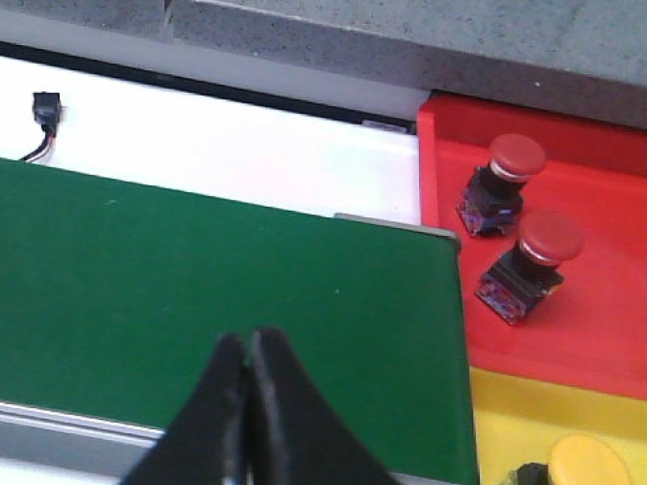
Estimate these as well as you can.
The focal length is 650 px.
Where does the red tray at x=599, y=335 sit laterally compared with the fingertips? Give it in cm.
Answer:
23.5 centimetres to the right.
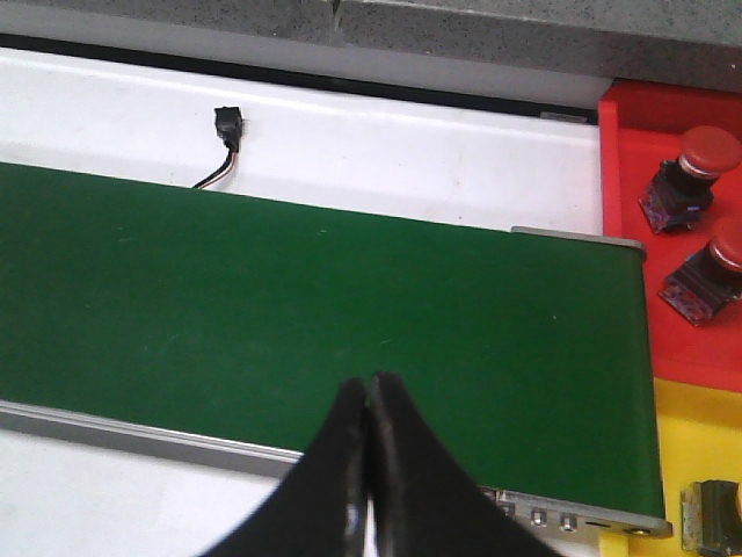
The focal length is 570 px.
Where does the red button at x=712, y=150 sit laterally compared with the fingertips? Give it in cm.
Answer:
21.0 centimetres to the right.
